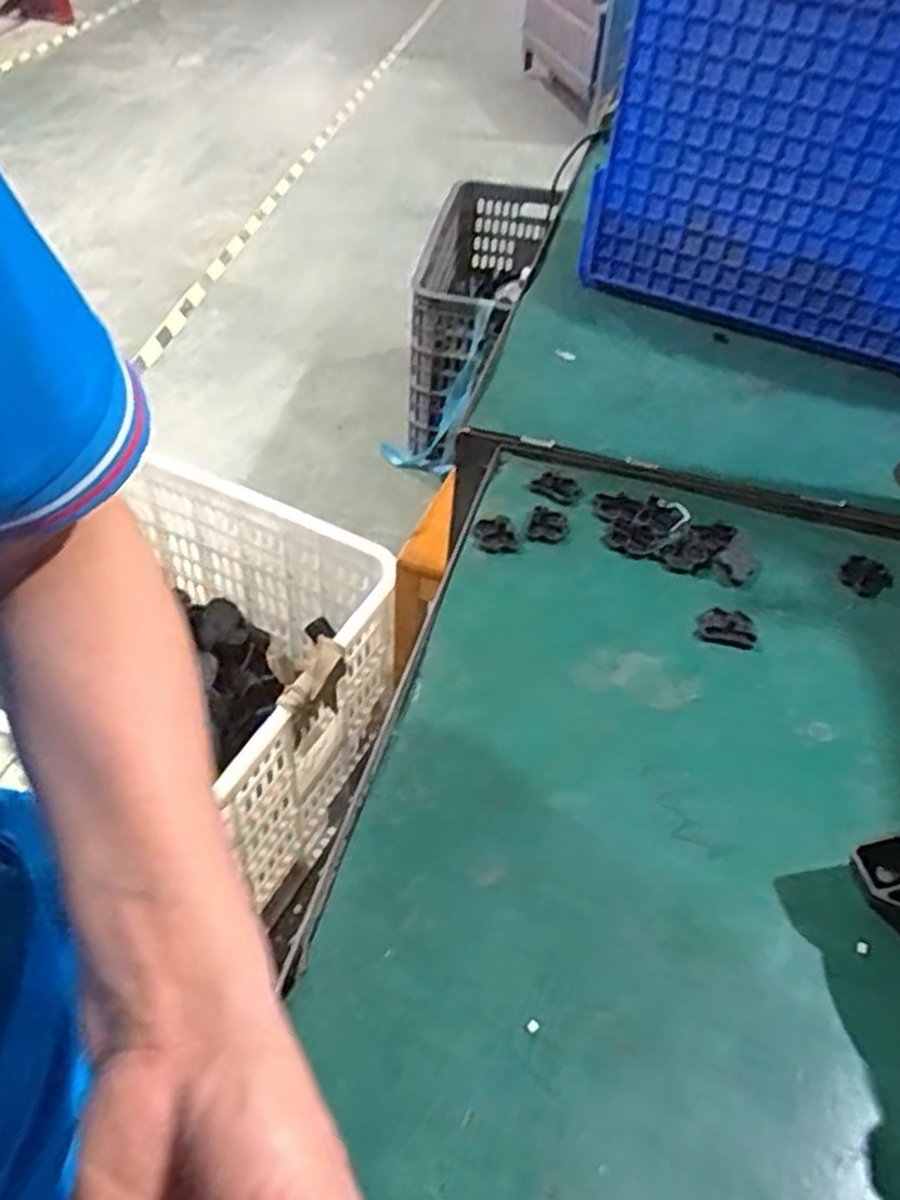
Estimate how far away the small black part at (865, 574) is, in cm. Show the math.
Opposite edges: (847, 558), (891, 589)
Actual size ≈ 3.4 cm
Size in the image = √((891 − 847)² + (589 − 558)²) = 54 px
Focal length ≈ 840 px
Distance from the camera = focal length × actual size ÷ size in the image = 840 × 3.4 ÷ 54 = 52.9 cm
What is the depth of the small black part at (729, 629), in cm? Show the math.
Opposite edges: (695, 622), (757, 634)
Actual size ≈ 3.7 cm
Size in the image = √((757 − 695)² + (634 − 622)²) = 63 px
Distance from the camera = focal length × actual size ÷ size in the image = 840 × 3.7 ÷ 63 = 49.3 cm
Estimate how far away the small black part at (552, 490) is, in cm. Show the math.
Opposite edges: (531, 480), (580, 498)
Actual size ≈ 3.6 cm
Size in the image = √((580 − 531)² + (498 − 480)²) = 52 px
Distance from the camera = focal length × actual size ÷ size in the image = 840 × 3.6 ÷ 52 = 58.2 cm
